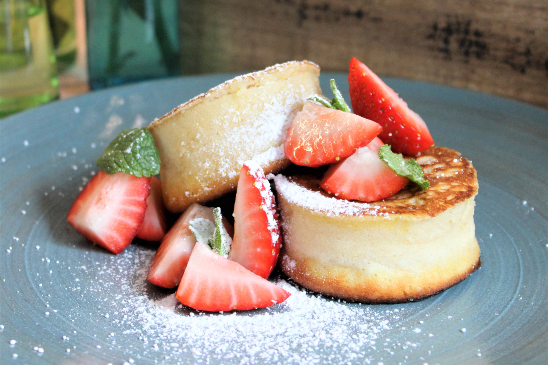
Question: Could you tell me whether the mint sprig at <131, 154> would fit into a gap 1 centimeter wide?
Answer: No.

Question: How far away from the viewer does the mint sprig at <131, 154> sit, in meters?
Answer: 0.353 meters.

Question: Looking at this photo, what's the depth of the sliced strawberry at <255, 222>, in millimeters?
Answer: 327 millimeters.

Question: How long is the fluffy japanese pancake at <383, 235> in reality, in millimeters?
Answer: 75 millimeters.

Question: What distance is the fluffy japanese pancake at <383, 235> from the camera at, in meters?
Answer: 0.322 meters.

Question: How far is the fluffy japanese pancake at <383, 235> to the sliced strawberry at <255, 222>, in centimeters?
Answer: 4.9 centimeters.

